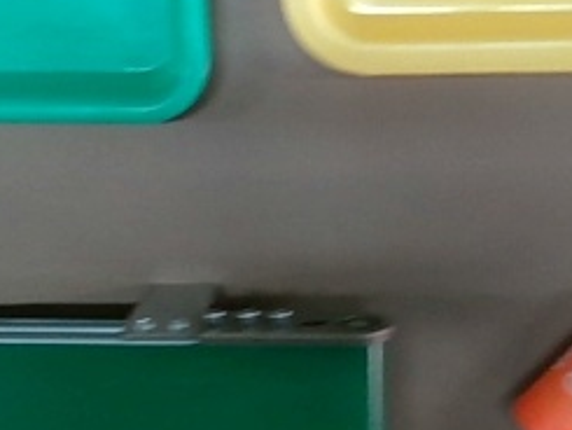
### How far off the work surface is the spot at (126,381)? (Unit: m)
0.070

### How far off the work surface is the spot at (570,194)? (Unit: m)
0.000

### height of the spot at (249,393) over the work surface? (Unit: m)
0.067

